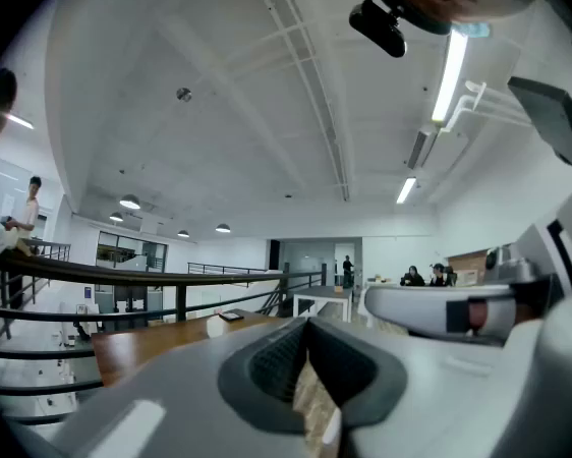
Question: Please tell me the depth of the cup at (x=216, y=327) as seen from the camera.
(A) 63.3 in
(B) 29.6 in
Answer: (B) 29.6 in

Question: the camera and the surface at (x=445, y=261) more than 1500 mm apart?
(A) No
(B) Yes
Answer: (B) Yes

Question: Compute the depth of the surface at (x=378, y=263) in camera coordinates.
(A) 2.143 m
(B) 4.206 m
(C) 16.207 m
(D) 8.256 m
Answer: (B) 4.206 m

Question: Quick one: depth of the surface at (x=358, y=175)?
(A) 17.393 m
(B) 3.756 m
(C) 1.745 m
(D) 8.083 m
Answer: (B) 3.756 m

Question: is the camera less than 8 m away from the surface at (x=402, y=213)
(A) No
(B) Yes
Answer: (B) Yes

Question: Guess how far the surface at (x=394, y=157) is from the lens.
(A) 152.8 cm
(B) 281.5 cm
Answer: (B) 281.5 cm

